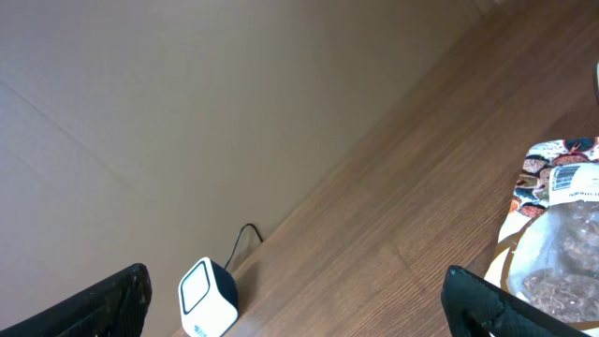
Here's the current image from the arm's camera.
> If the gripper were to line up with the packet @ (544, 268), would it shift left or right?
right
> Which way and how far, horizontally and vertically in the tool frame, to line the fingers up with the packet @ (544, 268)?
right 6.7 inches; down 3.1 inches
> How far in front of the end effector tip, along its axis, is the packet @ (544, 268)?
about 3.5 inches
